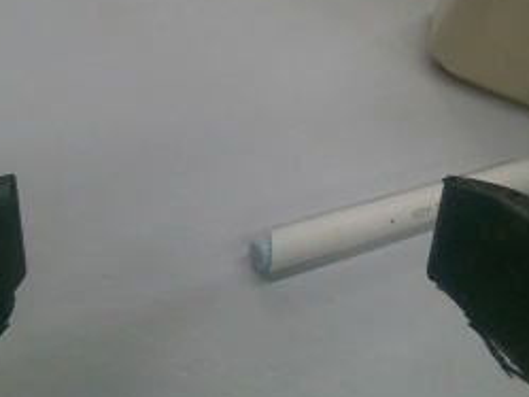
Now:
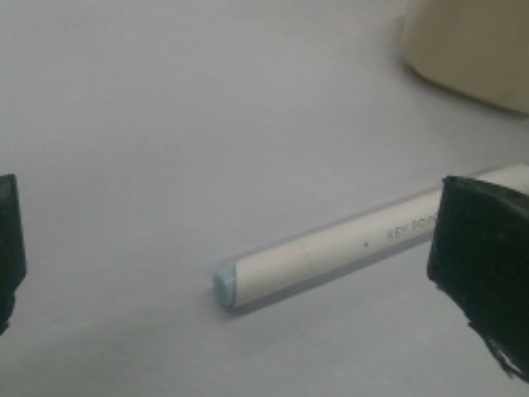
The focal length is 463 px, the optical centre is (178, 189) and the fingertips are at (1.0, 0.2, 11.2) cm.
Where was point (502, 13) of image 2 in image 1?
out of view
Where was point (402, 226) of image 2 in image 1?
[426, 208]
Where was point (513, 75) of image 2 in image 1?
out of view
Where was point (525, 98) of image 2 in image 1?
out of view
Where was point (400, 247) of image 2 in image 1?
[423, 228]
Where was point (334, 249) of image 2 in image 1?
[362, 225]
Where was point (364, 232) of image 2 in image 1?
[390, 211]
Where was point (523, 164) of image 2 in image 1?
out of view
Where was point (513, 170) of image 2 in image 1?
out of view
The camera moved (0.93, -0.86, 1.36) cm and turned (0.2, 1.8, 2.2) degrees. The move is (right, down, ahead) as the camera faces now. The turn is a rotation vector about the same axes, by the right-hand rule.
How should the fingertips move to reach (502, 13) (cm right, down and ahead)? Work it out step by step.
In image 1: out of view, so can't triangulate
Depth ≈ 18.5 cm
Right of the camera ≈ 13.1 cm
Down from the camera ≈ -7.1 cm
Offset = (right, down, depth) − fingertips = (13.1, -7.1, 18.5) − (1.0, 0.2, 11.2) = (12.1, -7.3, 7.3) cm
Between the fingers? no
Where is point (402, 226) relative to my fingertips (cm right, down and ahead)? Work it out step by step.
In image 1: (426, 208)
Lens distortion: small
Corrected for the turn = (426, 208) rotated by (-0.2, -1.8, -2.2) degrees = (408, 200)
Shift in y = 200 − 226 = -26 px
Pixels from centre = 200 − 189 = 11 px
Depth = (focal length × move down − pixels from centre × move ahead) / shift = (463 × (-0.86) − 11 × 1.36) / (-26) = (-398.18 − 14.96) / (-26) = -413.14 / (-26) = 15.9 cm
Right of the camera = (x − centre x) × depth / focal length = (402 − 178) × 15.9 / 463 = 7.7 cm
Down from the camera = (y − centre y) × depth / focal length = (226 − 189) × 15.9 / 463 = 1.3 cm
Offset = (right, down, depth) − fingertips = (7.7, 1.3, 15.9) − (1.0, 0.2, 11.2) = (6.7, 1.1, 4.7) cm
Between the fingers? no
